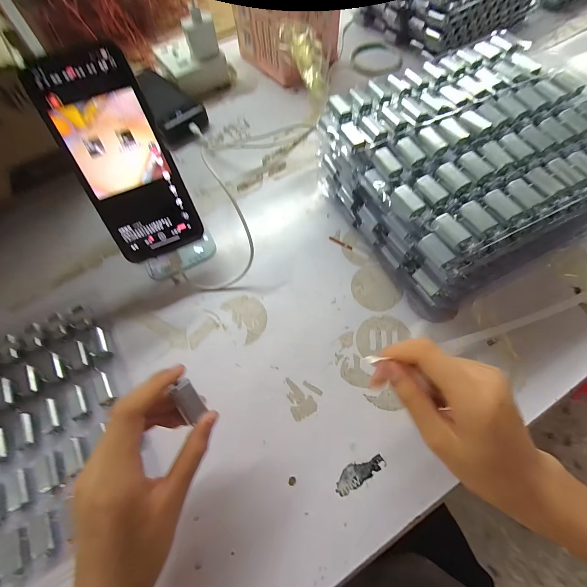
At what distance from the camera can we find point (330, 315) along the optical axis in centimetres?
30.6

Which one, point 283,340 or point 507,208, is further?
point 283,340

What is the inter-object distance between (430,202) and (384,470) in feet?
0.748

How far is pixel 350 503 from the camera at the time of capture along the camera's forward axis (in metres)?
0.236

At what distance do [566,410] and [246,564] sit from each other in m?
1.146

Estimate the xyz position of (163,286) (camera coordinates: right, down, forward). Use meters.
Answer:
(-0.146, -0.008, 0.326)

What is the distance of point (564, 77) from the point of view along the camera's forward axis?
289 mm

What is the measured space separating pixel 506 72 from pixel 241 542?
50.1 centimetres

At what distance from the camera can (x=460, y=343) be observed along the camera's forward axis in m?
0.283

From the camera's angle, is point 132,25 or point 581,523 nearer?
point 581,523

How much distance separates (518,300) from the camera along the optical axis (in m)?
0.300

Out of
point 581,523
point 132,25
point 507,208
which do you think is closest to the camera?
point 581,523

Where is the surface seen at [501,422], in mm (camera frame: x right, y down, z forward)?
(113, 70, 158)

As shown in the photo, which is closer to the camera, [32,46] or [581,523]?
[581,523]

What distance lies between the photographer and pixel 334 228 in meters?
0.352

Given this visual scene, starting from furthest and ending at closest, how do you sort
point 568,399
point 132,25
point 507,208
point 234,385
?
point 568,399 → point 132,25 → point 234,385 → point 507,208

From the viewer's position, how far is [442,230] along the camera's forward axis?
0.226m

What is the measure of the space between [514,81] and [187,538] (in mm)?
512

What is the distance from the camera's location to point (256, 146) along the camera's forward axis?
0.411 m

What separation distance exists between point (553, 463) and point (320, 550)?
176 mm

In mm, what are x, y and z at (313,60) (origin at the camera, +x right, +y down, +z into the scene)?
(23, -263, 329)

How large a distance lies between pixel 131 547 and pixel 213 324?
0.595 ft

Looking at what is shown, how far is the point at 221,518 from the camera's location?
23.4 centimetres
